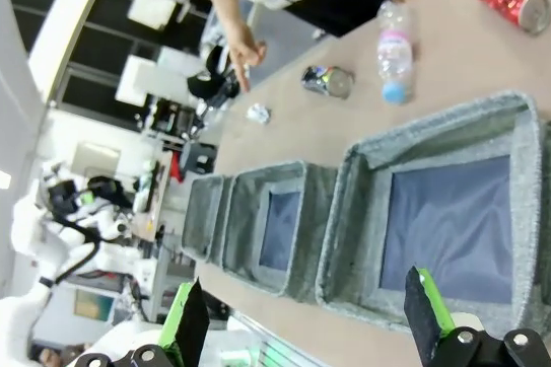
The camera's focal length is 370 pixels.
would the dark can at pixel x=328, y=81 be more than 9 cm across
no

